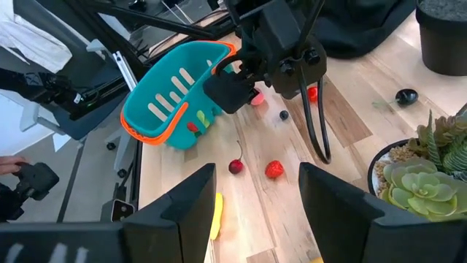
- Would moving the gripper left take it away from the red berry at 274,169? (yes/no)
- Yes
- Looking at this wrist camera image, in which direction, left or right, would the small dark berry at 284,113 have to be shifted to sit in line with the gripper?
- Left
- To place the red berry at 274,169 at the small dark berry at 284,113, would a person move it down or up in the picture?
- Up
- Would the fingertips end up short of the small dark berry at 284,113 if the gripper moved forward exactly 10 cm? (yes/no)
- Yes
